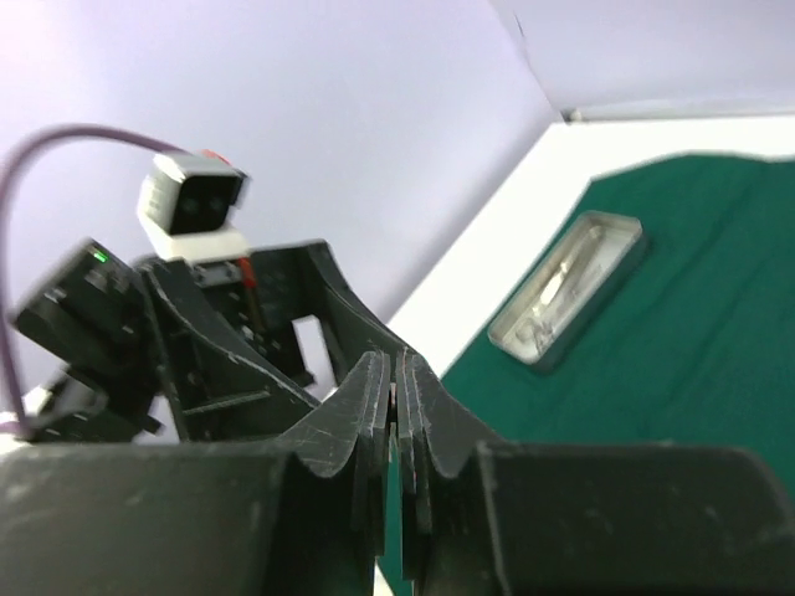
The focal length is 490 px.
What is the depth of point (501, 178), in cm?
86.9
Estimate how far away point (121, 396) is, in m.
0.319
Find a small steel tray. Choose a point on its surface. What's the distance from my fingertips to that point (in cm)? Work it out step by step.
Where the fingertips would meet: pixel (385, 358), depth ≈ 14.9 cm
Small steel tray: pixel (565, 292), depth ≈ 58.0 cm
Ahead = object depth - fingertip depth = 58.0 - 14.9 = 43.1 cm
Right of the fingertips ≈ 20.6 cm
Down from the fingertips ≈ -2.3 cm
Distance = sqrt(ahead^2 + right^2 + down^2) = sqrt(43.1^2 + 20.6^2 + (-2.3)^2) = 47.8 cm
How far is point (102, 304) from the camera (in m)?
0.292
